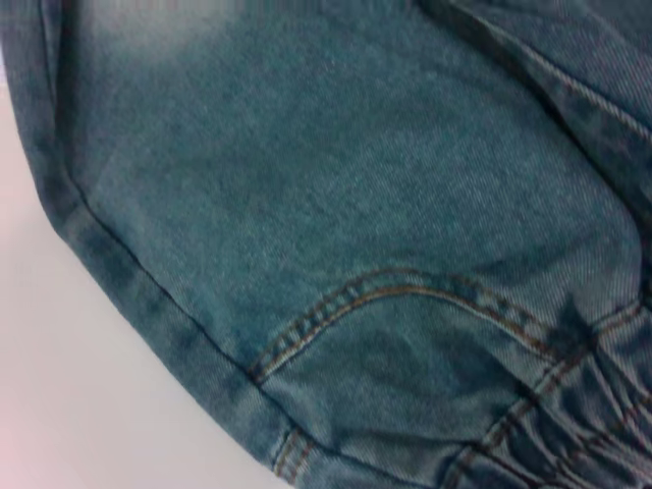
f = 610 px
What's the camera's distance to the surface at <23, 79>? Report lengths in cm. Round it. Just the number.
Answer:
28
How far would I have to move to get from the surface at <577, 258> to the surface at <331, 320> in a straight line? Report lengths in cm. Round it. Just the number.
Answer:
9
Tell me the distance from the camera to the surface at <331, 320>. Report lengths in cm. Round it. Just the number.
Answer:
24
Work out how far the surface at <473, 223> is from the camera's viewpoint. Report lengths in cm. Round it. Just the number.
Answer:
22
how far is it the surface at <120, 278> to the surface at <575, 308>
Report lengths in cm. Round it. Just the number.
Answer:
19
What's the depth of the surface at <575, 308> in this frame? Report lengths in cm. Round it. Just the number.
Answer:
21
Give the depth of the surface at <577, 258> relative to the camera. Report lengths in cm. Round it. Just the number.
Answer:
21
